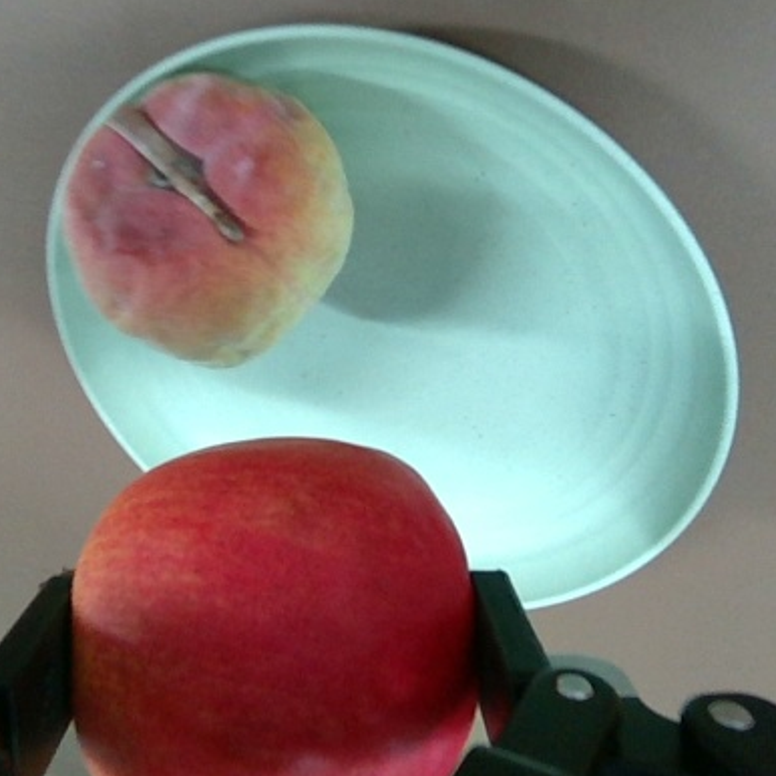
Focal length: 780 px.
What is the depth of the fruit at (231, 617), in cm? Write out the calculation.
True size ≈ 7.0 cm
Opposite edges: (73, 617), (473, 617)
Apparent size = 473 - 73 = 400 px
Depth = focal length · true size / apparent size = 780 · 7.0 / 400 = 13.7 cm
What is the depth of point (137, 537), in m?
0.136
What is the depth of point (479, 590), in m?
0.143
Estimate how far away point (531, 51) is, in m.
0.205
